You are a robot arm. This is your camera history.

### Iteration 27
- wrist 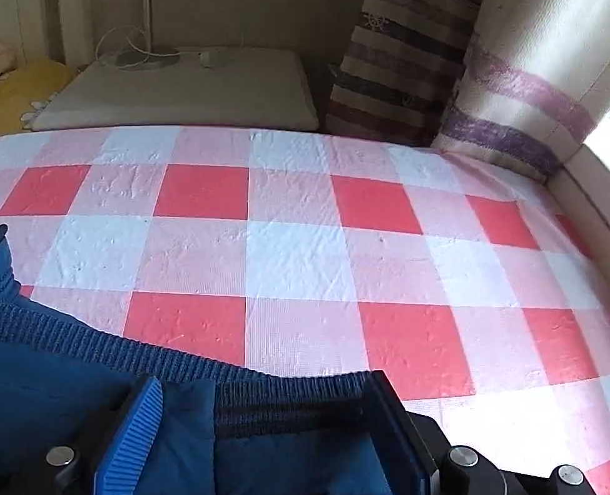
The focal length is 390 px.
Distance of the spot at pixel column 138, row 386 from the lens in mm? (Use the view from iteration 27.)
~96 mm.
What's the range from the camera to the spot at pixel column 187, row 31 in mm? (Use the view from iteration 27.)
~840 mm.

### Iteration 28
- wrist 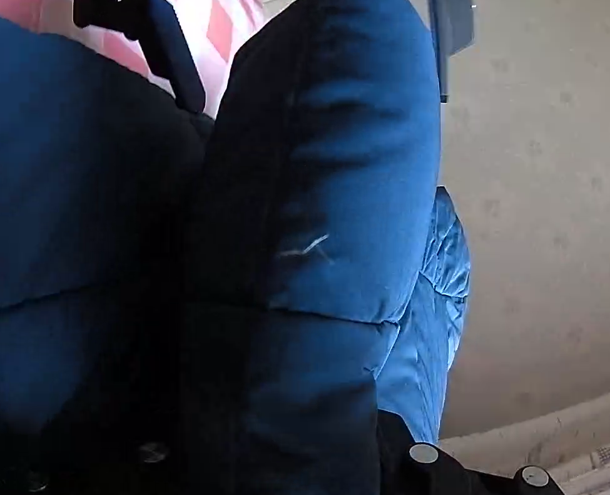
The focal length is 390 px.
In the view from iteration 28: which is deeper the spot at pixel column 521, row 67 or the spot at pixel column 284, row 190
The spot at pixel column 521, row 67.
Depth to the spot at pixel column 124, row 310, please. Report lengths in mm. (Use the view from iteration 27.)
~176 mm.
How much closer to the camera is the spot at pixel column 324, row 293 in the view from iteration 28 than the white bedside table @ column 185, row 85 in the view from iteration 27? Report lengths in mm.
608 mm.
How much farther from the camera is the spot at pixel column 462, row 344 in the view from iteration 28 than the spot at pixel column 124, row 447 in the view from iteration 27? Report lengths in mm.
1210 mm.
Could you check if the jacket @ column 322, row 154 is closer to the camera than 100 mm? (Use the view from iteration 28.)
Yes.
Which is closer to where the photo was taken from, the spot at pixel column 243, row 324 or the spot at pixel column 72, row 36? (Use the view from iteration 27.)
The spot at pixel column 243, row 324.
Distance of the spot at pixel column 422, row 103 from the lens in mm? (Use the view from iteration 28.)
~91 mm.
